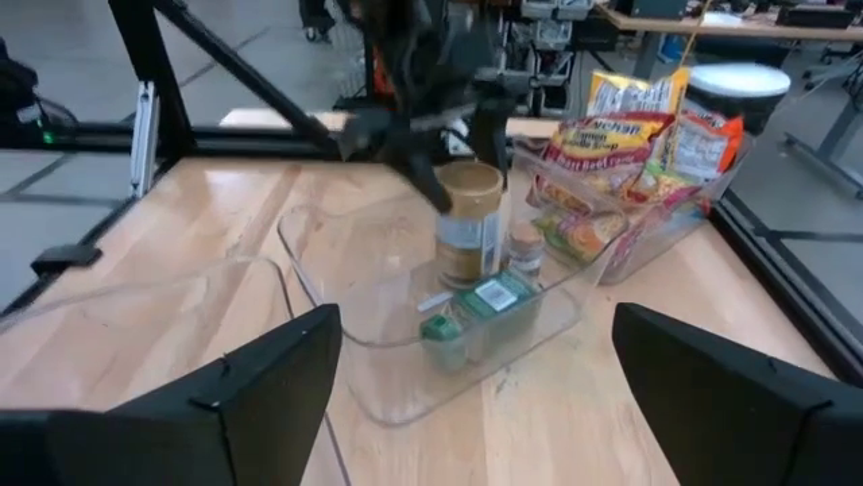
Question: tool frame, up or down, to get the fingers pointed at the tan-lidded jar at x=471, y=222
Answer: down

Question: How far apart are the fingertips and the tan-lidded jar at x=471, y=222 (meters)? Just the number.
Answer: 0.258

